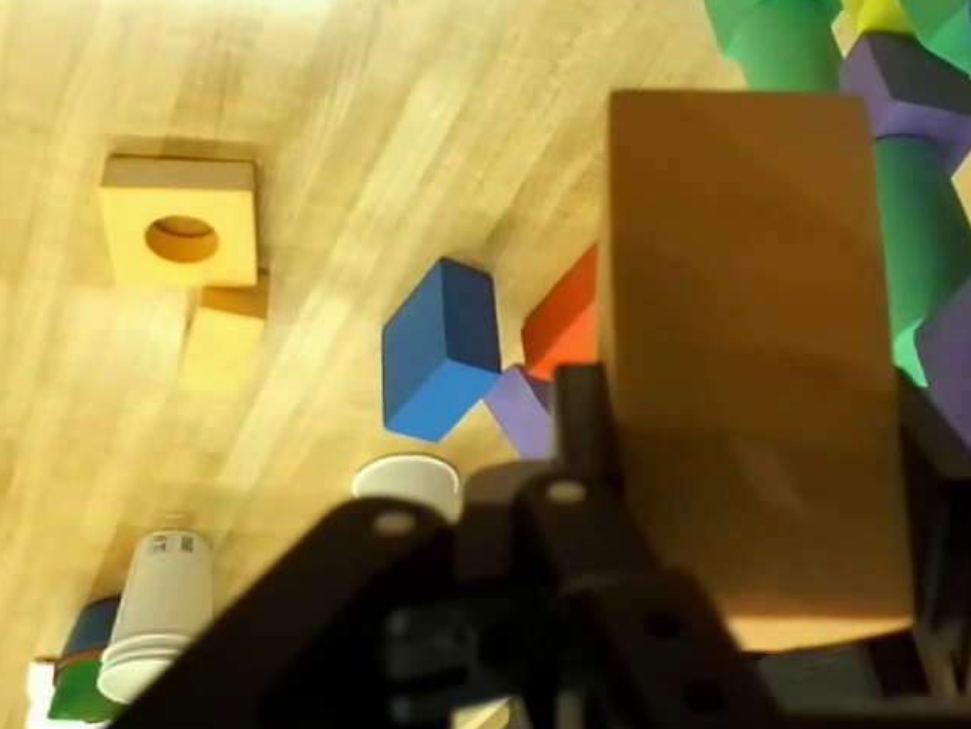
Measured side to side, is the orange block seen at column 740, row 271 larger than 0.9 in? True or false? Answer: True.
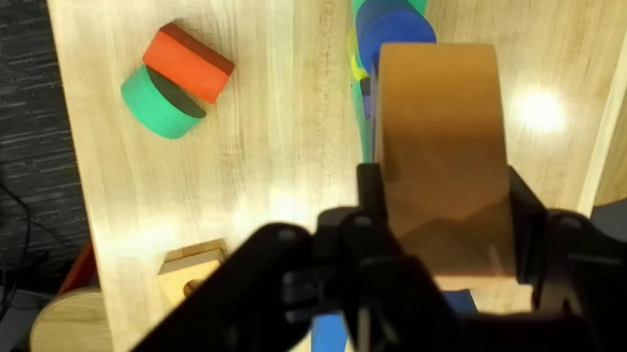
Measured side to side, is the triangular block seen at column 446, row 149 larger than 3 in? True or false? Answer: False.
